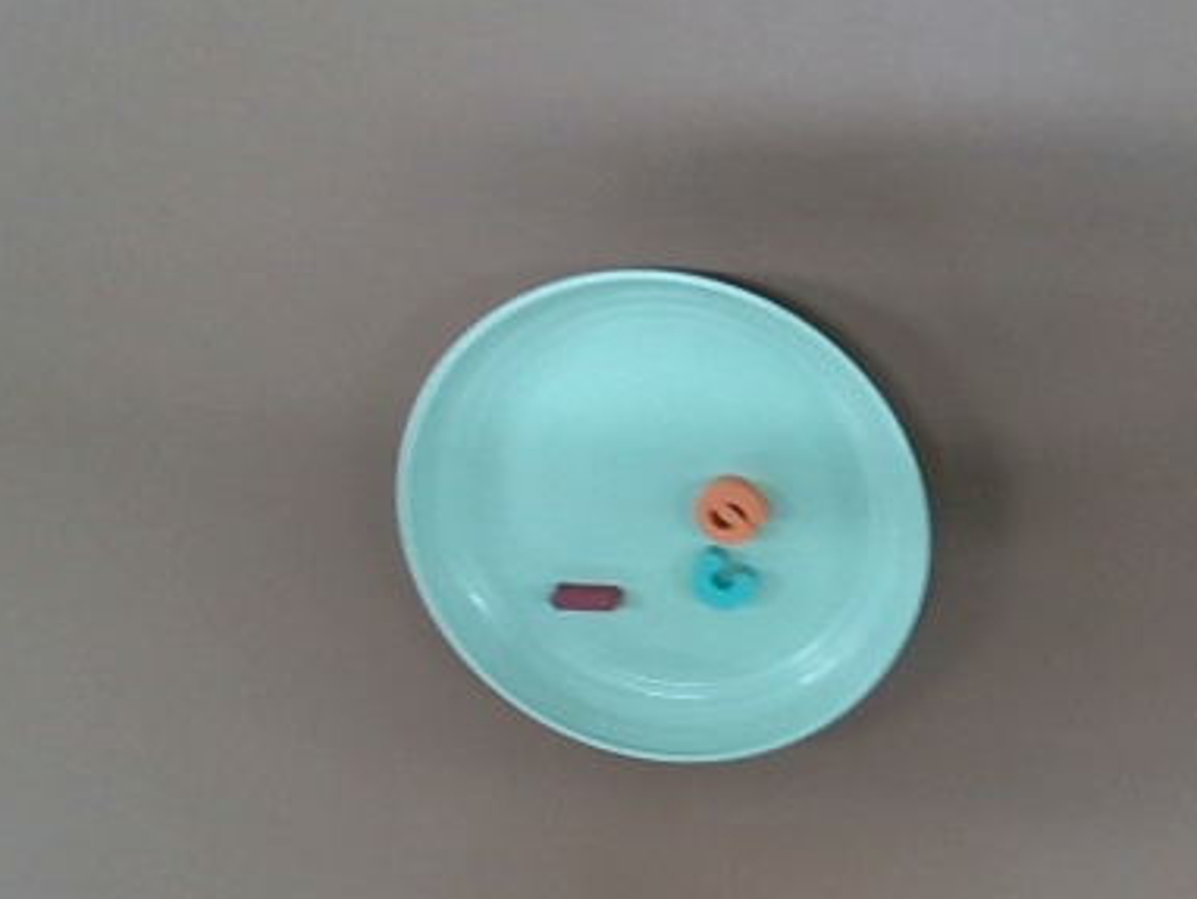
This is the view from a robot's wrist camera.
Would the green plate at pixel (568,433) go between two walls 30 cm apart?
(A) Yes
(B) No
(A)
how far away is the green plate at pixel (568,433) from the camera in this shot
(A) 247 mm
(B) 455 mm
(B)
